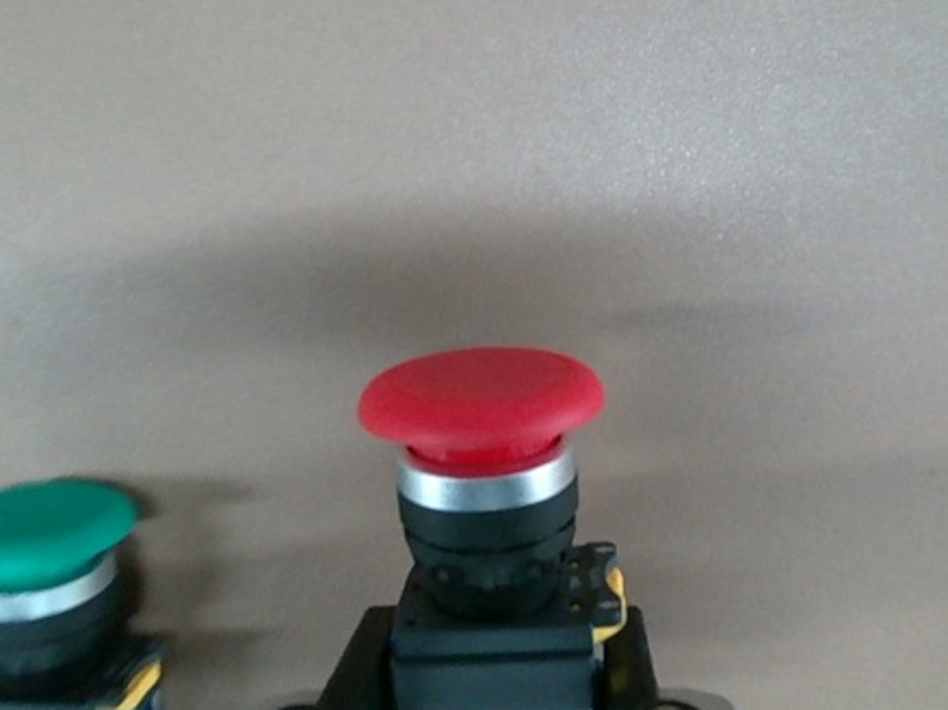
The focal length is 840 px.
To pick up the red cap, how wide is it across in cm? Format: JSON
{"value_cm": 3.9}
Say the depth of the red cap. In cm, please. Format: JSON
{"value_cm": 12.9}
Q: distance between the red cap near <472, 412> and the green-capped button near <35, 535> in cm? Format: JSON
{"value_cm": 10.8}
